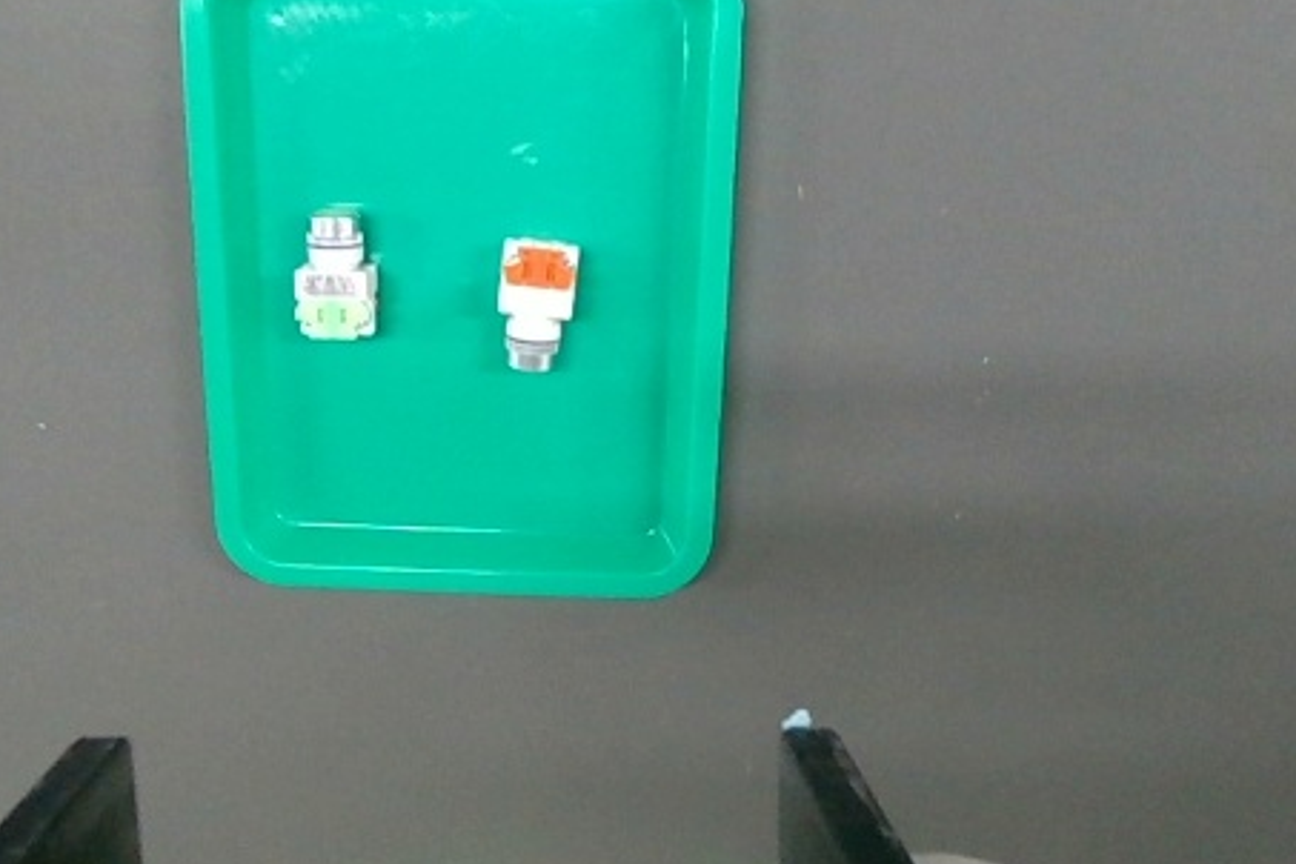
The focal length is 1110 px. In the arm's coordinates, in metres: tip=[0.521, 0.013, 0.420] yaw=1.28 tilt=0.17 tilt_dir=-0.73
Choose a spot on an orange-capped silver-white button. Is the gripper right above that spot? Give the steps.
Orange-capped silver-white button: pixel (536, 298)
Where the gripper would land: (568, 319)
Offset right in the picture ≈ -0.016 m
Offset up in the picture ≈ 0.011 m
Picture right, in the arm's axes = (cos(yaw), sin(yaw)) = (cos(1.28), sin(1.28)) = (0.287, 0.958)
Picture up, in the arm's axes = (-sin(yaw), cos(yaw)) = (-0.958, 0.287)
Move = offset right × picture right + offset up × picture up = -0.016 × (0.287, 0.958) + 0.011 × (-0.958, 0.287) = (-0.015, -0.012) m
New position = tip + move = (0.521, 0.013) + (-0.015, -0.012) = (0.506, 0.001) m
Distance to move = √((-0.015)² + (-0.012)²) = 0.019 m
Lined up (within 0.02 m)? 0.019 < 0.02, so yes
